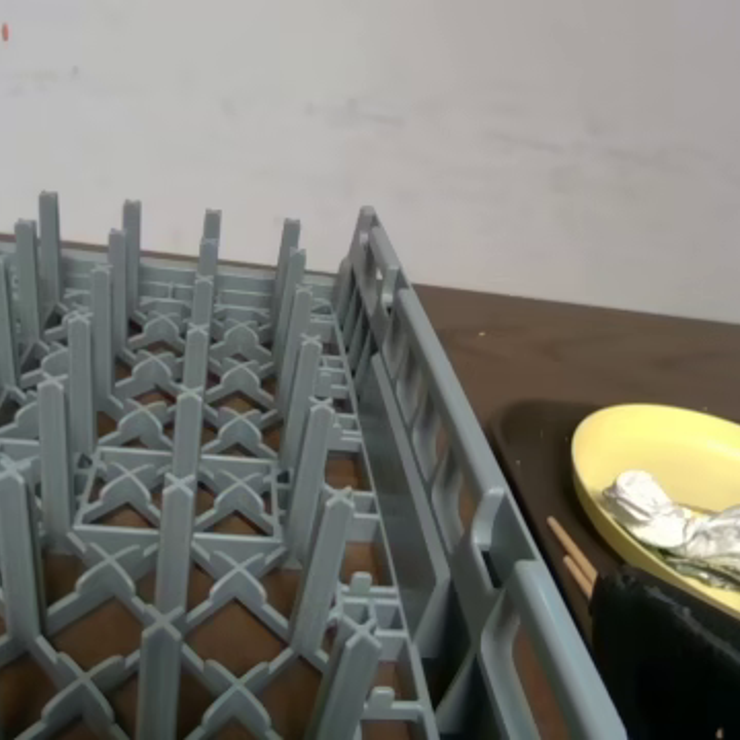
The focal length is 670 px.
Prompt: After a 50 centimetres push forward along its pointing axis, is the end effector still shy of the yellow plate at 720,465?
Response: No.

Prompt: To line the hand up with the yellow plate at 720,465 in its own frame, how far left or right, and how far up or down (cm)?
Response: 28.0 centimetres right and 17.0 centimetres down.

